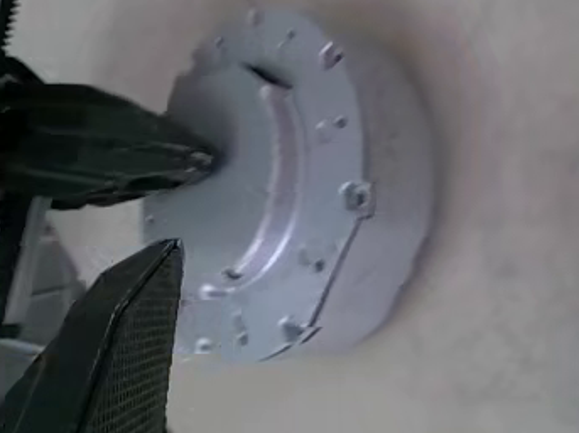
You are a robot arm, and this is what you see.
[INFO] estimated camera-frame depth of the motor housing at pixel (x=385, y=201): 152 millimeters
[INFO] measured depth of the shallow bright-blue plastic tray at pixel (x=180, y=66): No shallow bright-blue plastic tray visible
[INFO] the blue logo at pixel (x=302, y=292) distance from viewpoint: Not in the image
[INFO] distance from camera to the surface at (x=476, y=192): 163 millimeters
